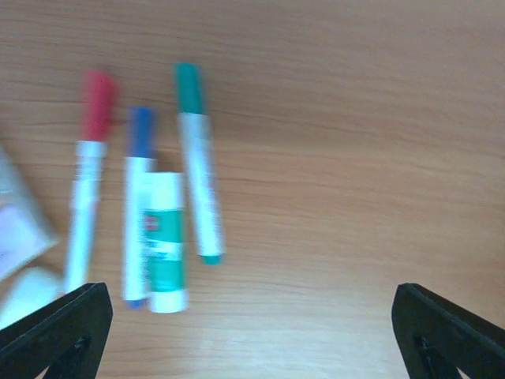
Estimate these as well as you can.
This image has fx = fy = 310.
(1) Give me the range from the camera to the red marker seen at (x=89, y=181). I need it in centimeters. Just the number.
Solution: 18.7
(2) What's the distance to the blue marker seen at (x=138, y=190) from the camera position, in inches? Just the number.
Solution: 7.4
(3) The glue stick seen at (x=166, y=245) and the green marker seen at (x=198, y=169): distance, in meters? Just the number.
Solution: 0.049
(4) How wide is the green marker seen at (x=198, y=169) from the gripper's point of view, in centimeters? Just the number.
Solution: 1.8
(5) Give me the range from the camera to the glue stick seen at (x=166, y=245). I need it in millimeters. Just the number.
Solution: 182
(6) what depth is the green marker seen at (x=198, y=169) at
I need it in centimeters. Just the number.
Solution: 18.9
